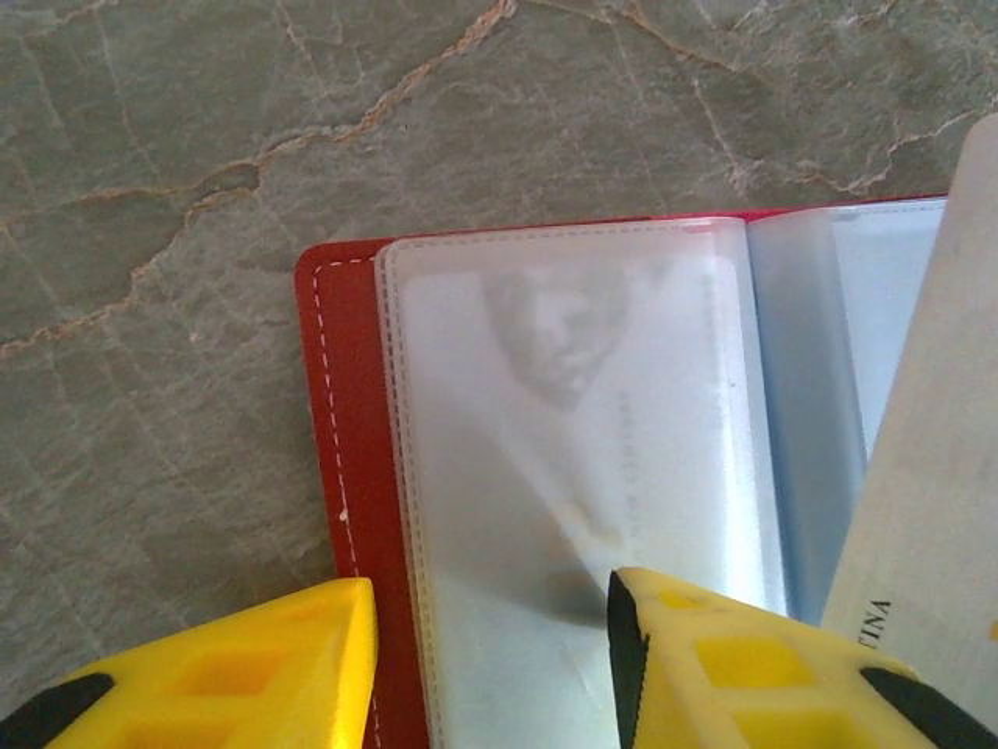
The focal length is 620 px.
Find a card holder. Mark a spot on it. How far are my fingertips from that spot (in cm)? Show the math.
Where the fingertips would meet: pixel (499, 603), depth ≈ 9.4 cm
Card holder: pixel (577, 401), depth ≈ 9.4 cm
Ahead = object depth − fingertip depth = 9.4 − 9.4 = 0.0 cm
Right of the fingertips ≈ 1.2 cm
Down from the fingertips ≈ -3.1 cm
Distance = √(ahead² + right² + down²) = √(0.0² + 1.2² + (-3.1)²) = 3.3 cm
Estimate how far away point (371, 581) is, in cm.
9.0
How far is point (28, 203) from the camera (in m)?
0.088
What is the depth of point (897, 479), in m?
0.079
